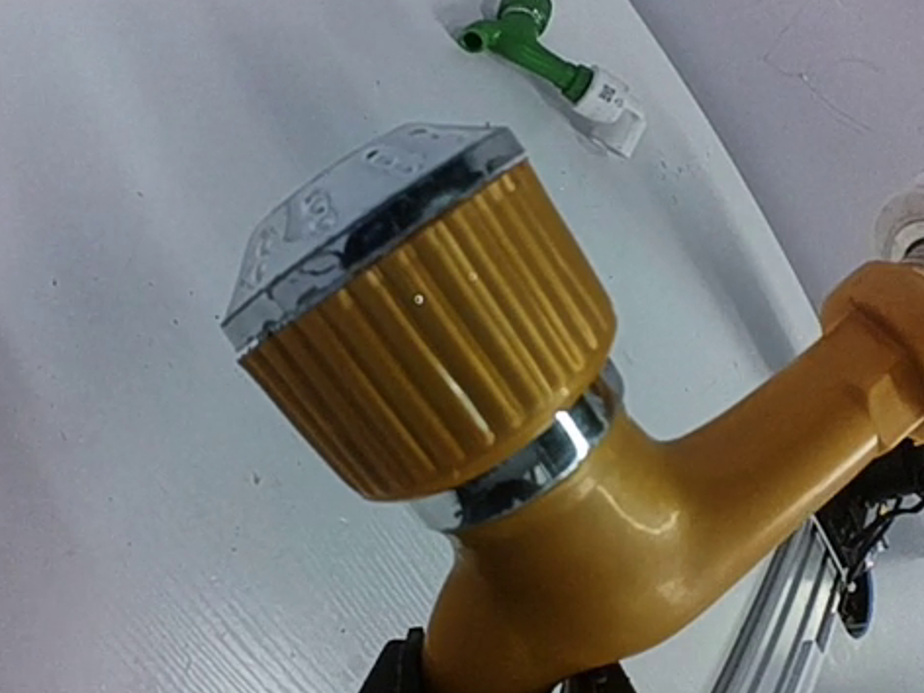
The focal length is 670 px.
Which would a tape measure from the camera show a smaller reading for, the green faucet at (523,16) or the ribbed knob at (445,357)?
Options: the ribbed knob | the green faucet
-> the ribbed knob
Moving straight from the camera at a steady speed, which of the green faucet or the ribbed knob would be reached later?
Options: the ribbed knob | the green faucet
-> the green faucet
